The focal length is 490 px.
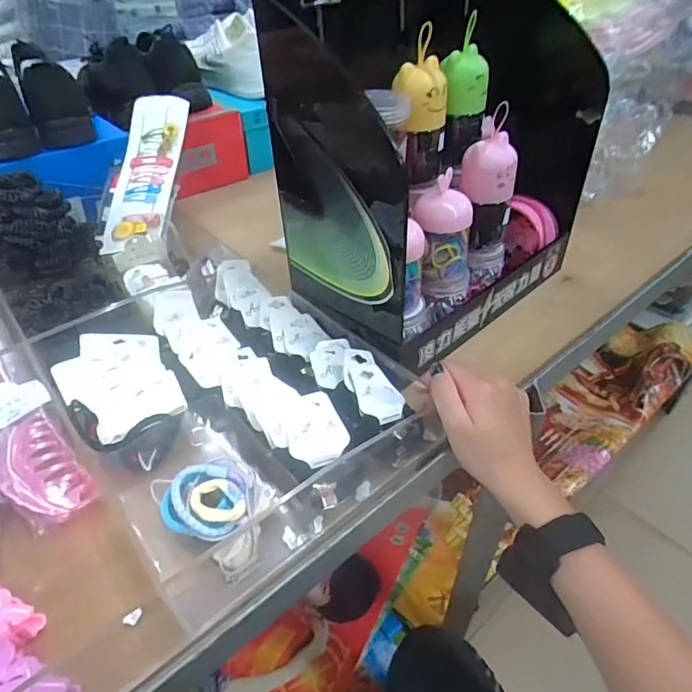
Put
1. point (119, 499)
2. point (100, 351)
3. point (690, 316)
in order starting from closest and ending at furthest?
point (119, 499)
point (100, 351)
point (690, 316)

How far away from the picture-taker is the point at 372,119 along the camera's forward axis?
332mm

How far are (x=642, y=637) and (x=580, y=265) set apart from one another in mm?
618

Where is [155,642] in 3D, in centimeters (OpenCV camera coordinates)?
(-11.7, 18.3, 30.3)

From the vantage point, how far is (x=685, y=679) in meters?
0.29

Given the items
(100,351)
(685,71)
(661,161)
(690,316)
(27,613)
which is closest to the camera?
(27,613)

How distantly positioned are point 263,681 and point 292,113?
0.78 meters

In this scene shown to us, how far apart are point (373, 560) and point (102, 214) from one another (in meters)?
0.70

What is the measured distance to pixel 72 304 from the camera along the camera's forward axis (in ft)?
1.63

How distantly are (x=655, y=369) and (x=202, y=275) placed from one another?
1141 mm

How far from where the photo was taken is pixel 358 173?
1.181ft

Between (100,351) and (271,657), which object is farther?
(271,657)

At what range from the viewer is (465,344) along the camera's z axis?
502mm

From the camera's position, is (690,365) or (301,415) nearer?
(301,415)

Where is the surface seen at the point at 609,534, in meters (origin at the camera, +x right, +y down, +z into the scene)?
(0.691, 0.495, 1.291)

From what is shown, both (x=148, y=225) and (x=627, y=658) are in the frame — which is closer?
(x=627, y=658)

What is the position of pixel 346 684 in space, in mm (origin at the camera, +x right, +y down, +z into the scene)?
(1, 501, 731)

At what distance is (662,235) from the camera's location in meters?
0.69

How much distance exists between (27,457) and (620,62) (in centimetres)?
90.1

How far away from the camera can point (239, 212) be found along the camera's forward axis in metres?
0.78

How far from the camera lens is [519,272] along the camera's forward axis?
0.54m

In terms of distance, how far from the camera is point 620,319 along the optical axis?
51.2 centimetres

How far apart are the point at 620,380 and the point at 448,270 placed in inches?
39.09
